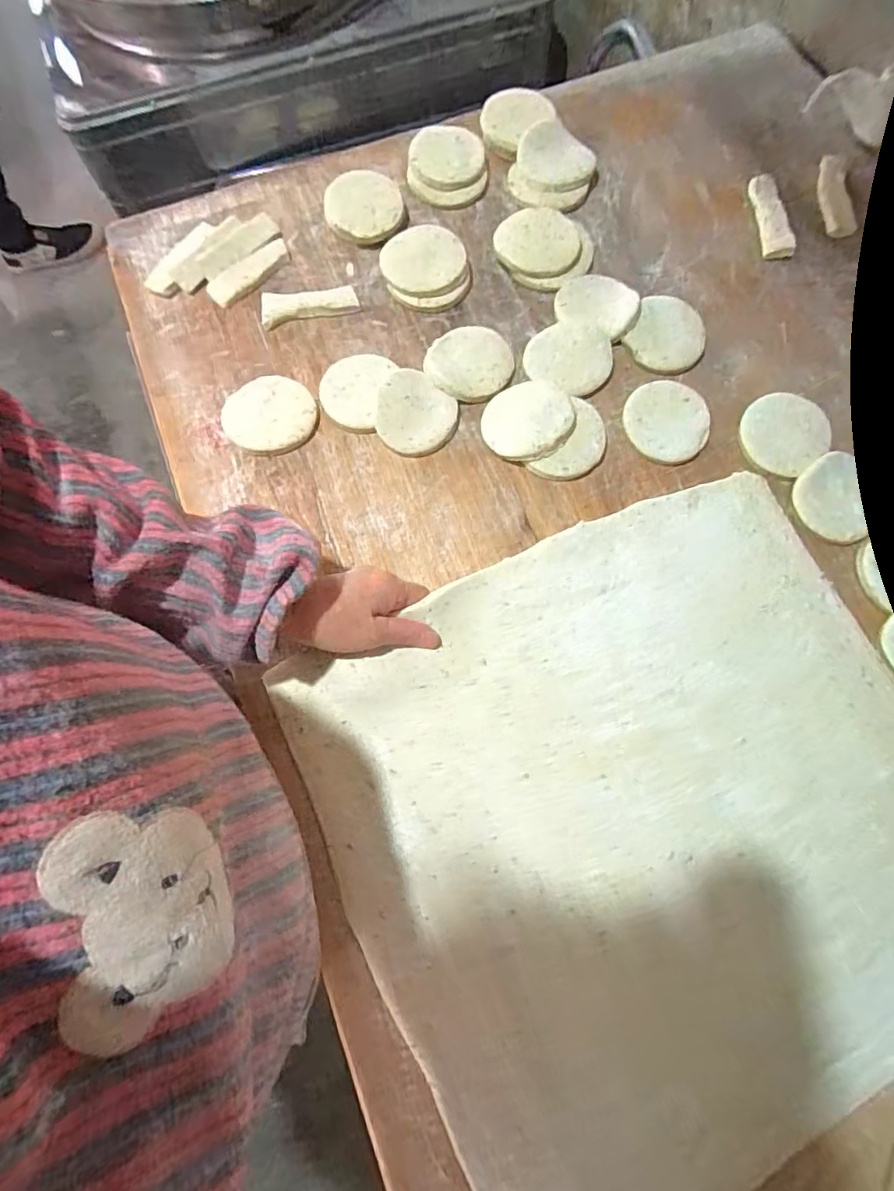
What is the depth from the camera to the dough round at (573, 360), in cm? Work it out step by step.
Edge pixels: (522, 359), (614, 359)
Real size across the view ≈ 8.2 cm
Apparent size = 614 − 522 = 92 px
Focal length ≈ 550 px
Depth = focal length × real size / apparent size = 550 × 8.2 / 92 = 49.0 cm
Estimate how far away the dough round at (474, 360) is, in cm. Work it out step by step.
Edge pixels: (422, 365), (515, 365)
Real size across the view ≈ 8.4 cm
Apparent size = 515 − 422 = 93 px
Depth = focal length × real size / apparent size = 550 × 8.4 / 93 = 49.7 cm
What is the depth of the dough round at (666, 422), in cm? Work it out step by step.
Edge pixels: (622, 422), (710, 422)
Real size across the view ≈ 7.8 cm
Apparent size = 710 − 622 = 88 px
Depth = focal length × real size / apparent size = 550 × 7.8 / 88 = 48.8 cm
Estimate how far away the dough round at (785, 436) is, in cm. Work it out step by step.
Edge pixels: (738, 434), (832, 434)
Real size across the view ≈ 8.1 cm
Apparent size = 832 − 738 = 94 px
Depth = focal length × real size / apparent size = 550 × 8.1 / 94 = 47.4 cm
